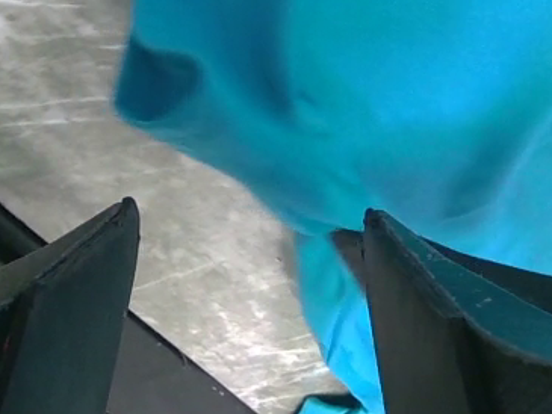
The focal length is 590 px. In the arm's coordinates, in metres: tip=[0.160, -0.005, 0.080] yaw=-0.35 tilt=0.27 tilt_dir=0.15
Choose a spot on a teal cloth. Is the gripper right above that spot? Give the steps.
Teal cloth: at (458, 8)
Going straight down, the gripper lands at: (208, 58)
Gap right in the image ~ 0.090 m
Gap up in the image ~ 0.008 m
Image right, in the arm's axes = (cos(yaw), sin(yaw)) = (cos(-0.35), sin(-0.35)) = (0.939, -0.343)
Image up, in the arm's axes = (-sin(yaw), cos(yaw)) = (0.343, 0.939)
Move = gap right * image right + gap up * image up = 0.090 * (0.939, -0.343) + 0.008 * (0.343, 0.939) = (0.087, -0.023) m
New position = tip + move = (0.160, -0.005) + (0.087, -0.023) = (0.247, -0.028) m
Length of the move = sqrt(0.087**2 + (-0.023)**2) = 0.090 m
Lined up (within 0.02 m)? 0.090 >= 0.02, so no
